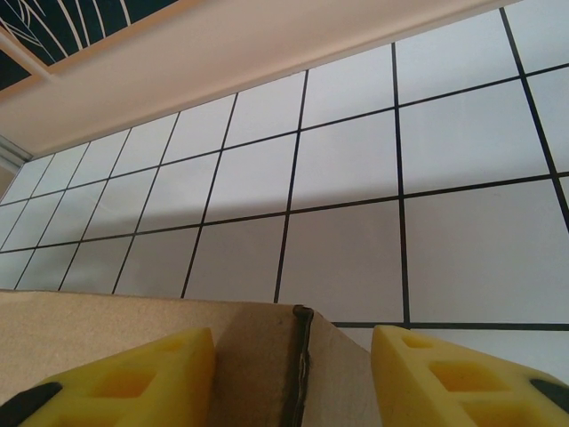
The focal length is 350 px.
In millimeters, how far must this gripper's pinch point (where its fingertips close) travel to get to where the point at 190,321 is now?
32

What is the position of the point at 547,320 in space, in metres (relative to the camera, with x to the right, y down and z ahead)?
(0.149, 0.058, 0.196)

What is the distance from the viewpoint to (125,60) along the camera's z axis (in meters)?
0.487

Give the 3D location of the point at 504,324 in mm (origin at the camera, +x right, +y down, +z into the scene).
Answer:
(129, 63, 204)

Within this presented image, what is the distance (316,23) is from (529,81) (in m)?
0.234

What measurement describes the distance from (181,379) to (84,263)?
41.8cm

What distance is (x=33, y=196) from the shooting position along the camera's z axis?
1.917 feet

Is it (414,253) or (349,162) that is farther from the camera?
(349,162)

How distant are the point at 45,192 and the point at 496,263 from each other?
63.6cm

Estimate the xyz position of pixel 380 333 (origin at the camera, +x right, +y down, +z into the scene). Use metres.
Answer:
(0.024, 0.028, 0.086)

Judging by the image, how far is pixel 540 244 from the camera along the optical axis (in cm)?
21.7

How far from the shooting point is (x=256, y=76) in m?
0.462

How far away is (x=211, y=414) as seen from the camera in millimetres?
87

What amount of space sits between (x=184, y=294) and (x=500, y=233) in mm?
262

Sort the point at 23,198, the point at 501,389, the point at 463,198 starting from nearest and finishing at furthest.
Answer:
1. the point at 501,389
2. the point at 463,198
3. the point at 23,198

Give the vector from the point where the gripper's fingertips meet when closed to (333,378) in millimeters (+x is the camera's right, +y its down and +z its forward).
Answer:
(12, 10, 4)

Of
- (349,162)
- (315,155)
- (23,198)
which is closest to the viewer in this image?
(349,162)

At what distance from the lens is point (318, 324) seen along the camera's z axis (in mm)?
93

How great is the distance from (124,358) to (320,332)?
0.156ft

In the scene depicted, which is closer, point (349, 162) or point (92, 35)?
point (349, 162)

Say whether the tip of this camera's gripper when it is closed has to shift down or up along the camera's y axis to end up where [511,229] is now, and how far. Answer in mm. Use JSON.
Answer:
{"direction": "up", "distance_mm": 27}

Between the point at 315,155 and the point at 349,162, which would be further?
the point at 315,155

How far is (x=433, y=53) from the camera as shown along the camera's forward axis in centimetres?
33.8

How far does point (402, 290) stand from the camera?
0.240m

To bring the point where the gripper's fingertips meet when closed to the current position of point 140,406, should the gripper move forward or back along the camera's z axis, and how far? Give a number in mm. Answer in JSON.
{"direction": "back", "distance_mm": 36}

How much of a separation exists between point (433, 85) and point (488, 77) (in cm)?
4.4

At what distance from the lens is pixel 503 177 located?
248mm
